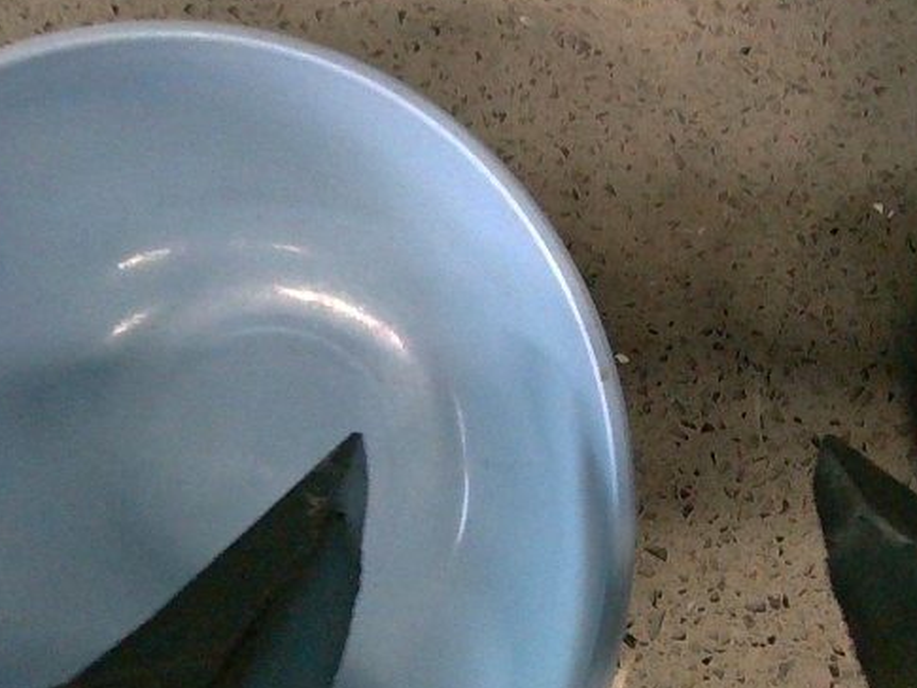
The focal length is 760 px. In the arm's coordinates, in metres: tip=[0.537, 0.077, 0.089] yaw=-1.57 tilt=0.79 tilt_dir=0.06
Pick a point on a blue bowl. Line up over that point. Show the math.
Blue bowl: at (208, 252)
Spot straight below the gripper: (574, 454)
Gap right in the image ≈ -0.067 m
Gap up in the image ≈ 0.037 m
Image right, in the arm's axes = (cos(yaw), sin(yaw)) = (cos(-1.57), sin(-1.57)) = (0.001, -1.000)
Image up, in the arm's axes = (-sin(yaw), cos(yaw)) = (1.000, 0.001)
Move = gap right × image right + gap up × image up = -0.067 × (0.001, -1.000) + 0.037 × (1.000, 0.001) = (0.037, 0.067) m
Goal = tip + move = (0.537, 0.077) + (0.037, 0.067) = (0.574, 0.144) m
Length of the move = √(0.037² + 0.067²) = 0.077 m
Lined up before the move (within 0.02 m)? 0.077 ≥ 0.02, so no
